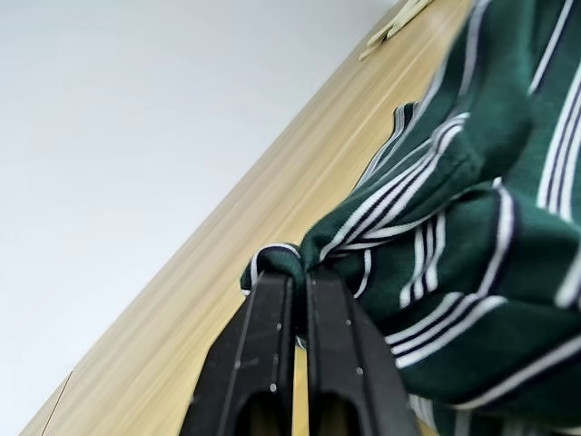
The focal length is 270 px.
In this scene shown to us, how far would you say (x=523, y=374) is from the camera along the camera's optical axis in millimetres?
61

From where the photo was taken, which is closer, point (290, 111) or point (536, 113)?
point (536, 113)

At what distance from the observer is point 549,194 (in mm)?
82

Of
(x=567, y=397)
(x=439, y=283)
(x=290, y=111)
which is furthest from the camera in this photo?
(x=290, y=111)

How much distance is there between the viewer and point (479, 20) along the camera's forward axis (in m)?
0.102

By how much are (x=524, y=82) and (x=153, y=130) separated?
2.038 ft

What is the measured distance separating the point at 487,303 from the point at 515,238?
0.059 ft

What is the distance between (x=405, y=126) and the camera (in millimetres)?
152

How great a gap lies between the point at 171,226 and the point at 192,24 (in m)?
0.427

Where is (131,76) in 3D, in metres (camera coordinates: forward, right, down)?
(0.535, -0.317, -0.308)

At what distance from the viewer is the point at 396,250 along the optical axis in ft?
0.263

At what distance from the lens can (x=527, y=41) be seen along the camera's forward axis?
0.313 ft

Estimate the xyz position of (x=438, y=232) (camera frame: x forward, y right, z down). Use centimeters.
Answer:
(7.8, 4.1, -0.1)

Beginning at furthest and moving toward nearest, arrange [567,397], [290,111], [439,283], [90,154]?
[290,111] → [90,154] → [439,283] → [567,397]

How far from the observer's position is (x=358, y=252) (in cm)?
7.9

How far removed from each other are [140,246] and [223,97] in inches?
14.86

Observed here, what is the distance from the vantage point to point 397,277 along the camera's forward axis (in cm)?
7.9

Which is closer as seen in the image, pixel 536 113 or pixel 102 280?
pixel 536 113

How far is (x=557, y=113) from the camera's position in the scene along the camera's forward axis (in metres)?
0.090

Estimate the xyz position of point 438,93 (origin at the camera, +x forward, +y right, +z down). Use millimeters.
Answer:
(108, 56, -56)

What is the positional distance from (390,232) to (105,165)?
61.6 cm

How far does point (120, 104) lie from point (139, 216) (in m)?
0.218
